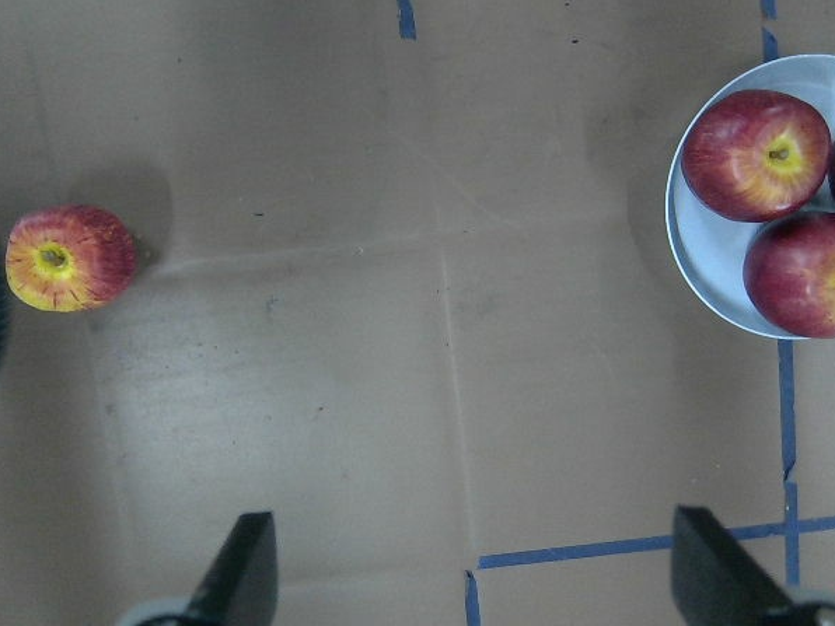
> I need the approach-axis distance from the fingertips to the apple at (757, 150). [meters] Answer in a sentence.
Counting only the direction the gripper points, the apple at (757, 150) is ahead of the jaw tips by 0.216 meters.
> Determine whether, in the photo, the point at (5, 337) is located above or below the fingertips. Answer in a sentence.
In the photo, the point at (5, 337) is above the fingertips.
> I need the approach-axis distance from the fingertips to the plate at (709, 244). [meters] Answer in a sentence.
Counting only the direction the gripper points, the plate at (709, 244) is ahead of the jaw tips by 0.284 meters.
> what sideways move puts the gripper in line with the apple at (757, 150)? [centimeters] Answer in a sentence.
The left/right gap between the gripper fingers and the apple at (757, 150) measures 17.7 centimeters to the right.
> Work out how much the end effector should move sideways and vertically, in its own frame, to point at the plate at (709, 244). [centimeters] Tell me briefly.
Go 18.1 centimeters to the right and 6.3 centimeters up.
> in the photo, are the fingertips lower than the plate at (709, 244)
Yes.
